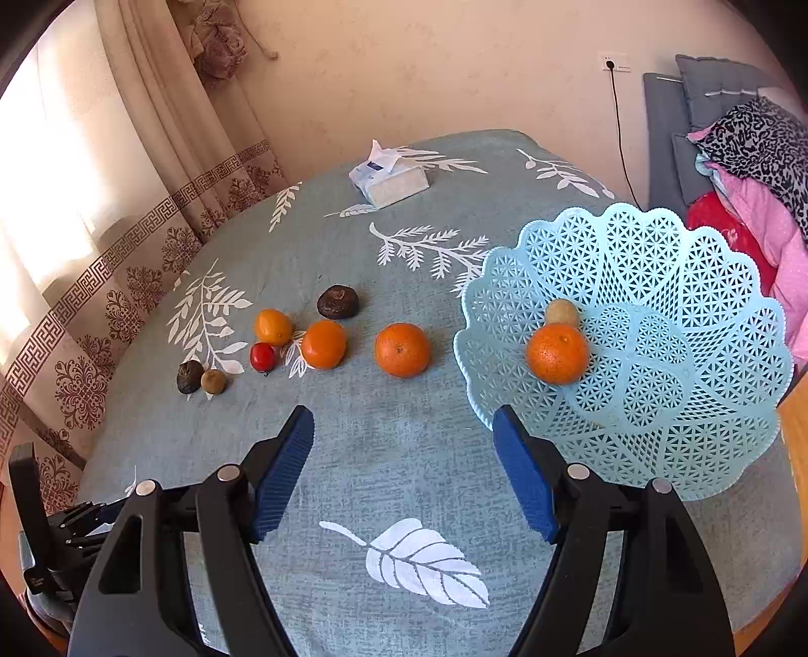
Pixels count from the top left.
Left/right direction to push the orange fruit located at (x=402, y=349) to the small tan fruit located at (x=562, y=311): right.
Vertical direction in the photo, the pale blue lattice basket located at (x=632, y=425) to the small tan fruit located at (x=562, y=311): up.
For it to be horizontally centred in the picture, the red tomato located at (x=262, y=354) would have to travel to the right.
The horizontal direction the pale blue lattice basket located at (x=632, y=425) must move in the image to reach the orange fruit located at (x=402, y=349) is left.
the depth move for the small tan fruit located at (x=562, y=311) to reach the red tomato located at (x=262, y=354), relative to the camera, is farther
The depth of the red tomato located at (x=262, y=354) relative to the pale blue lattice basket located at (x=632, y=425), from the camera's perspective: farther.
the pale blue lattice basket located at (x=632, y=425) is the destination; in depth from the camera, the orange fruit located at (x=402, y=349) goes closer
